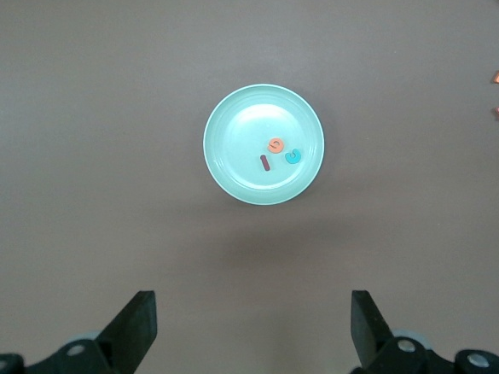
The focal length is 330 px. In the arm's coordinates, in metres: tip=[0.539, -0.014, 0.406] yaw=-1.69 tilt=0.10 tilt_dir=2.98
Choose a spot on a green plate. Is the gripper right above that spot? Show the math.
Green plate: pixel (260, 173)
Going straight down, the gripper lands at: (270, 165)
Error right in the image ≈ -0.016 m
Error up in the image ≈ -0.014 m
Image right, in the arm's axes = (cos(yaw), sin(yaw)) = (cos(-1.69), sin(-1.69)) = (-0.119, -0.993)
Image up, in the arm's axes = (-sin(yaw), cos(yaw)) = (0.993, -0.119)
Move = error right * image right + error up * image up = -0.016 * (-0.119, -0.993) + (-0.014) * (0.993, -0.119) = (-0.012, 0.018) m
Goal = tip + move = (0.539, -0.014) + (-0.012, 0.018) = (0.527, 0.004) m
Distance to move = sqrt((-0.012)^2 + 0.018^2) = 0.022 m
Lined up (within 0.02 m)? 0.022 >= 0.02, so no
